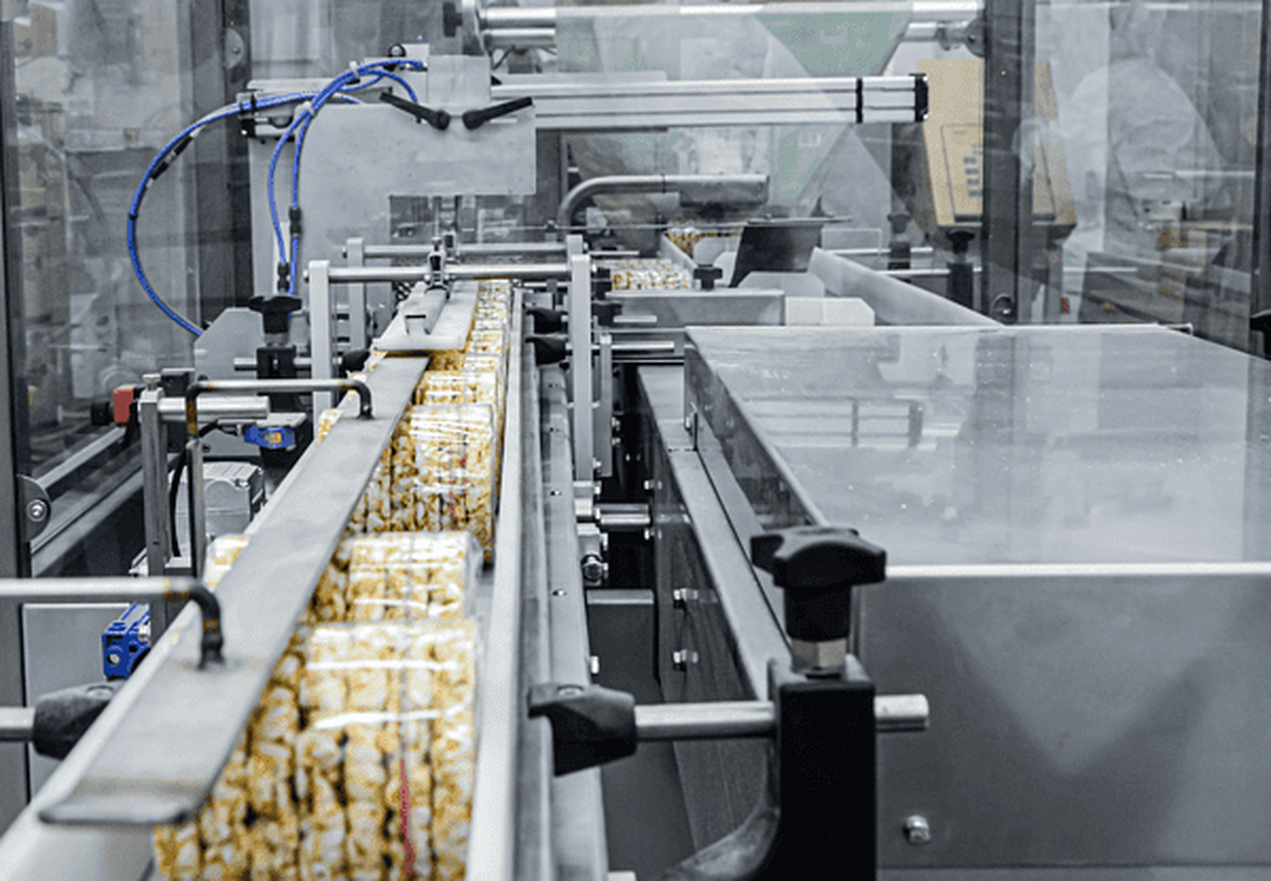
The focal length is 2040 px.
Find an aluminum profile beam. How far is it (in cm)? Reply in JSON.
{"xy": [721, 102], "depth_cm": 245.8}
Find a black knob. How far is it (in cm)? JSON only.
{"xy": [818, 577], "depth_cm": 92.1}
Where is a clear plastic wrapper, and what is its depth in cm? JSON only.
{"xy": [452, 469], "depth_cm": 116.4}
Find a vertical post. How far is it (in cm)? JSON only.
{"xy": [581, 361], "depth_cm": 178.6}
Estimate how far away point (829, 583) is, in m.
0.921
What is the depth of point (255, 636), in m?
0.884
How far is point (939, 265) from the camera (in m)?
3.087
